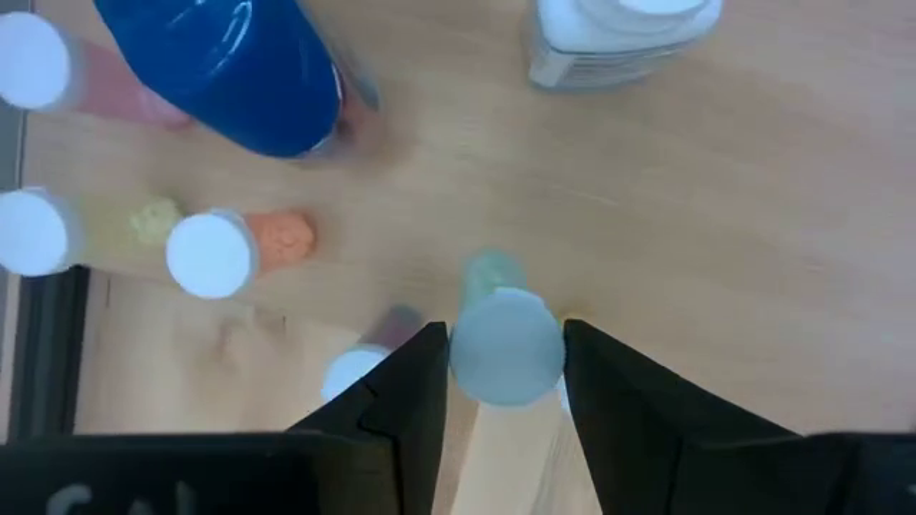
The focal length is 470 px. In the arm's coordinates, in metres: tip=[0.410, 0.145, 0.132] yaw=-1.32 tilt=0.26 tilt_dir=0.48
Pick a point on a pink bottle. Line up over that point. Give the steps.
Pink bottle: at (65, 73)
Going straight down, the gripper lands at: (505, 342)
Offset right in the image ≈ -0.125 m
Offset up in the image ≈ 0.071 m
Image right, in the arm's axes = (cos(yaw), sin(yaw)) = (cos(-1.32), sin(-1.32)) = (0.248, -0.969)
Image up, in the arm's axes = (-sin(yaw), cos(yaw)) = (0.969, 0.248)
Move = offset right · image right + offset up · image up = -0.125 · (0.248, -0.969) + 0.071 · (0.969, 0.248) = (0.038, 0.139) m
New position = tip + move = (0.410, 0.145) + (0.038, 0.139) = (0.448, 0.284) m
Distance to move = √(0.038² + 0.139²) = 0.144 m
Already lined up (within 0.02 m)? 0.144 ≥ 0.02, so no
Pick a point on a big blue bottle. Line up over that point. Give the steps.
Big blue bottle: at (234, 57)
Going straight down, the gripper lands at: (505, 342)
Offset right in the image ≈ -0.058 m
Offset up in the image ≈ 0.064 m
Image right, in the arm's axes = (cos(yaw), sin(yaw)) = (cos(-1.32), sin(-1.32)) = (0.248, -0.969)
Image up, in the arm's axes = (-sin(yaw), cos(yaw)) = (0.969, 0.248)
Move = offset right · image right + offset up · image up = -0.058 · (0.248, -0.969) + 0.064 · (0.969, 0.248) = (0.048, 0.072) m
New position = tip + move = (0.410, 0.145) + (0.048, 0.072) = (0.458, 0.217) m
Distance to move = √(0.048² + 0.072²) = 0.087 m
Already lined up (within 0.02 m)? 0.087 ≥ 0.02, so no
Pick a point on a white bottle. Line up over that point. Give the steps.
White bottle: at (603, 40)
Going straight down, the gripper lands at: (505, 342)
Offset right in the image ≈ 0.027 m
Offset up in the image ≈ 0.077 m
Image right, in the arm's axes = (cos(yaw), sin(yaw)) = (cos(-1.32), sin(-1.32)) = (0.248, -0.969)
Image up, in the arm's axes = (-sin(yaw), cos(yaw)) = (0.969, 0.248)
Move = offset right · image right + offset up · image up = 0.027 · (0.248, -0.969) + 0.077 · (0.969, 0.248) = (0.081, -0.007) m
New position = tip + move = (0.410, 0.145) + (0.081, -0.007) = (0.491, 0.138) m
Distance to move = √(0.081² + (-0.007)²) = 0.081 m
Already lined up (within 0.02 m)? 0.081 ≥ 0.02, so no
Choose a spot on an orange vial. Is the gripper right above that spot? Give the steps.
Orange vial: at (226, 248)
Going straight down, the gripper lands at: (505, 342)
Offset right in the image ≈ -0.082 m
Offset up in the image ≈ 0.021 m
Image right, in the arm's axes = (cos(yaw), sin(yaw)) = (cos(-1.32), sin(-1.32)) = (0.248, -0.969)
Image up, in the arm's axes = (-sin(yaw), cos(yaw)) = (0.969, 0.248)
Move = offset right · image right + offset up · image up = -0.082 · (0.248, -0.969) + 0.021 · (0.969, 0.248) = (0.000, 0.085) m
New position = tip + move = (0.410, 0.145) + (0.000, 0.085) = (0.410, 0.230) m
Distance to move = √(0.000² + 0.085²) = 0.085 m
Lined up (within 0.02 m)? 0.085 ≥ 0.02, so no
